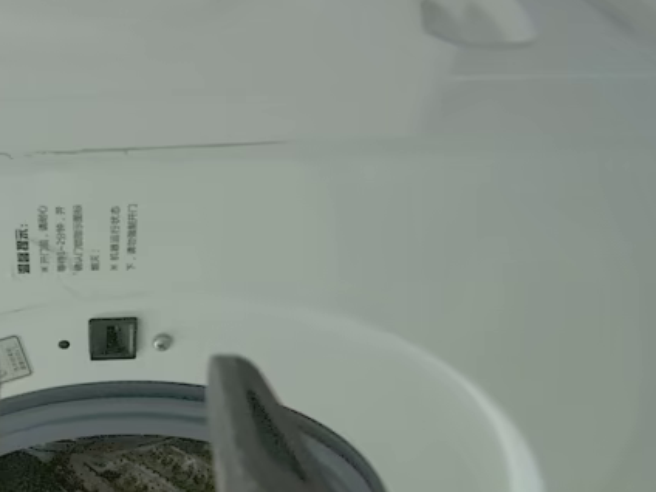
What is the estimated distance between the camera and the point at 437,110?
1.076 ft

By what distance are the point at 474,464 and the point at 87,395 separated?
22.5 cm

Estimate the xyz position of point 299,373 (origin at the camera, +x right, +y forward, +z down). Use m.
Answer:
(-0.013, 0.378, 0.061)

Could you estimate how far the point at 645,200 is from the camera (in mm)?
353

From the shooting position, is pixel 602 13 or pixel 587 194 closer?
pixel 587 194

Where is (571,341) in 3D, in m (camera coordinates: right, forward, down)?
(0.105, 0.385, 0.044)

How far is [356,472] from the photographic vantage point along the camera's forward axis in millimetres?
429

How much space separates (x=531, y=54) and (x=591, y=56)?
2.7 cm

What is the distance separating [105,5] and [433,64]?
175 mm

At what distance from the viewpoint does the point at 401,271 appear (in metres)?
0.34

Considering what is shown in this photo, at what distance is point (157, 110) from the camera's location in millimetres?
302

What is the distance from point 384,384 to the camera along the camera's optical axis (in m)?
0.40

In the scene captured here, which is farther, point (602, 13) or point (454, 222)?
point (602, 13)

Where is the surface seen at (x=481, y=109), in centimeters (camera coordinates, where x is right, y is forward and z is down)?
(5.6, 33.6, -5.2)

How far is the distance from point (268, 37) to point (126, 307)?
0.15 meters

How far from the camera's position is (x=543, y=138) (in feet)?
1.06

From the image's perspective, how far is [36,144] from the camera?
264 mm

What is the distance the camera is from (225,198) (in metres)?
0.29

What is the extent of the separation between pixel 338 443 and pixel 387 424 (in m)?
0.03

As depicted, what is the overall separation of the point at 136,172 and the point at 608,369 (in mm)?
249
